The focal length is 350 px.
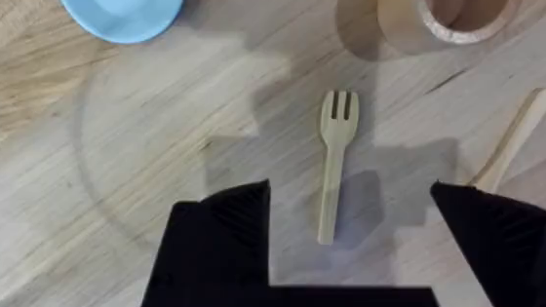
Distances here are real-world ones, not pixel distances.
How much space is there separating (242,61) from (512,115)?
196 mm

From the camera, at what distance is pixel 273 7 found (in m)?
0.237

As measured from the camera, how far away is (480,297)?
285 mm

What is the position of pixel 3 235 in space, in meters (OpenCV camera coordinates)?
(-0.202, 0.061, 0.264)

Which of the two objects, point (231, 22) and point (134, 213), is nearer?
point (231, 22)

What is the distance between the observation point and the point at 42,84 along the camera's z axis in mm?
242

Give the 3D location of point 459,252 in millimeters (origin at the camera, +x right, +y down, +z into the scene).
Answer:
(146, 78, 276)

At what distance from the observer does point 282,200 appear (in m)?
0.264

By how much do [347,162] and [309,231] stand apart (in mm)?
60

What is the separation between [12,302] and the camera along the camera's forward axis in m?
0.275

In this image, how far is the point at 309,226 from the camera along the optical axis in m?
0.269

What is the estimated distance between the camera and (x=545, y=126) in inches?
10.14

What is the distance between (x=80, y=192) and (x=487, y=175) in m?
0.297

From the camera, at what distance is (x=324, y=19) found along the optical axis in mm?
239

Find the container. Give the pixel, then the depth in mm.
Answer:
[446,14], 240 mm

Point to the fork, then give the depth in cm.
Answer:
(332, 158), 25.6 cm

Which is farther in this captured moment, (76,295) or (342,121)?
(76,295)

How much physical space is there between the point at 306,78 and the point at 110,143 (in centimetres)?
14.5

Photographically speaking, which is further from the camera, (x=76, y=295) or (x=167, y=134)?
(x=76, y=295)
